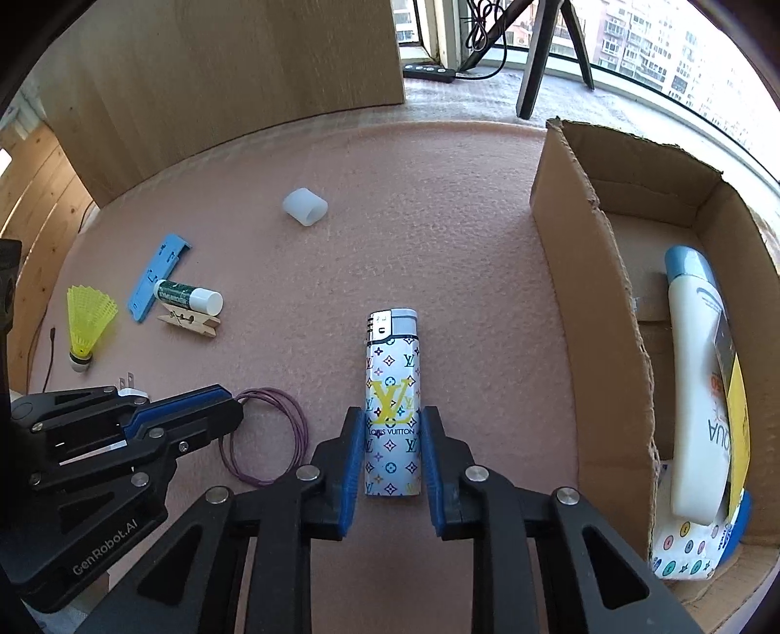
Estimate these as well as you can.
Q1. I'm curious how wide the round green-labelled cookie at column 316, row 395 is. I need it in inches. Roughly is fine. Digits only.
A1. Can't see any round green-labelled cookie

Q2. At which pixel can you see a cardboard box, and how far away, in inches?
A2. column 580, row 273, 4 inches

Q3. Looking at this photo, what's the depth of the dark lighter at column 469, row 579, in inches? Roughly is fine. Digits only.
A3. No dark lighter visible

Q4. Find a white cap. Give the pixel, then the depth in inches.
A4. column 305, row 206, 7 inches

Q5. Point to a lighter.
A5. column 391, row 405

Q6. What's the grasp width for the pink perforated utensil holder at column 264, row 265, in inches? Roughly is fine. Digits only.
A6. Not found

